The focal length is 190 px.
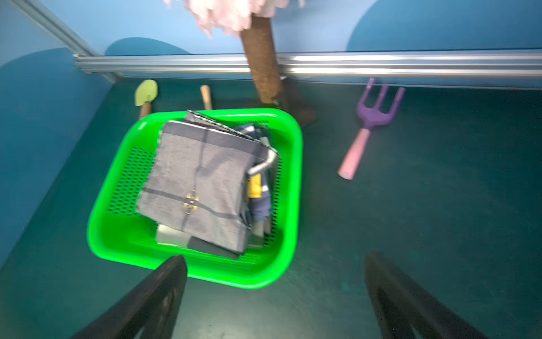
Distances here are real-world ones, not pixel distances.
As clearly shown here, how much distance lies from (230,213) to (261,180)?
0.071 metres

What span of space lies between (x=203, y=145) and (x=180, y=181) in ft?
0.257

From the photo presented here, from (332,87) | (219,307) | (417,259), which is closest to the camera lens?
(417,259)

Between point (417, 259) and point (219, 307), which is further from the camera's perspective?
point (219, 307)

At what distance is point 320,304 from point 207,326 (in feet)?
0.660

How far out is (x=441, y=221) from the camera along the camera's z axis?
1.016ft

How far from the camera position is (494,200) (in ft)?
0.994

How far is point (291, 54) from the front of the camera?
1.408 ft

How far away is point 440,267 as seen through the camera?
0.289 meters

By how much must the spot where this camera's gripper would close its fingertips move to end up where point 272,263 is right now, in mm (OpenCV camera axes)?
(3, 81, 175)

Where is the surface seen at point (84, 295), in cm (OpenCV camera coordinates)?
(-39.7, 26.4, 40.6)

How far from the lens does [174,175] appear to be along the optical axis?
0.362 metres

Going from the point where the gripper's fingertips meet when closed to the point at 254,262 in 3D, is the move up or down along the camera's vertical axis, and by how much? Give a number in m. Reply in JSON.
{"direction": "down", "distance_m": 0.101}

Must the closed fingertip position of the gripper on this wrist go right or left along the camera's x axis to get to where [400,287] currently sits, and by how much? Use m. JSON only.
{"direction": "right", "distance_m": 0.046}

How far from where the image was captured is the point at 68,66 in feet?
1.822

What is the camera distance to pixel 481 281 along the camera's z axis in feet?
0.896

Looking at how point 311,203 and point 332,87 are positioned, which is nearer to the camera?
point 311,203

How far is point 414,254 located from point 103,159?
2.513 feet

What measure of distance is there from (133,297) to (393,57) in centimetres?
48.1

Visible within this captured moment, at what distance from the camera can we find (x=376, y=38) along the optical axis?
1.236ft

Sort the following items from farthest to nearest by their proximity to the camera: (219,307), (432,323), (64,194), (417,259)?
(64,194), (219,307), (417,259), (432,323)

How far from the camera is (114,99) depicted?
2.103 feet

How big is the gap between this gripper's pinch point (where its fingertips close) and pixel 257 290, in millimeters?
289

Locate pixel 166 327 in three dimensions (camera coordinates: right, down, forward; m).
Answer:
(-0.046, 0.068, 0.084)

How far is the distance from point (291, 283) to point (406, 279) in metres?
0.301

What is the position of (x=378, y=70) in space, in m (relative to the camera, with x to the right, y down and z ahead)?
(0.221, -0.176, 0.385)
